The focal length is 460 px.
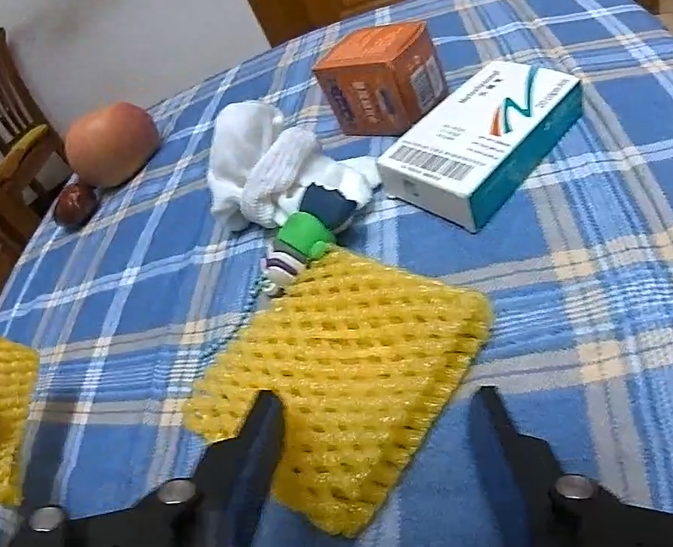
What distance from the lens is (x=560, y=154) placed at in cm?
17.1

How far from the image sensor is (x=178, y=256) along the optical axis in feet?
0.778

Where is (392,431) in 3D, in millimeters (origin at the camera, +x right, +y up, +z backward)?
(14, -41, -116)

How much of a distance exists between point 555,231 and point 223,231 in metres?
0.159

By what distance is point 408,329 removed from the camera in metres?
0.132

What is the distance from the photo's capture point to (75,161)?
32.0cm

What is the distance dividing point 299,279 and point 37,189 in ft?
7.263

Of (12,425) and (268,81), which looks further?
(268,81)

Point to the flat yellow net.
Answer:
(347, 362)

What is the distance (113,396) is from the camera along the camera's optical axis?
191 millimetres

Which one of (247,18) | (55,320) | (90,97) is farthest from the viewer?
(90,97)

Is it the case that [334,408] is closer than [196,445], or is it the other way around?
[334,408]

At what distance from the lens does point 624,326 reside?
117 mm

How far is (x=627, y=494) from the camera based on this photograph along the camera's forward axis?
0.089 m

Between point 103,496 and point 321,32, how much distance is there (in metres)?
0.393

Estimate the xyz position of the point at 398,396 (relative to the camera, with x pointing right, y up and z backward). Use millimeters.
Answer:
(16, -33, -121)

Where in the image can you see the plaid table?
(654, 310)

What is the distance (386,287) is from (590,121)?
0.123m

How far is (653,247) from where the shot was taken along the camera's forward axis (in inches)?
5.00
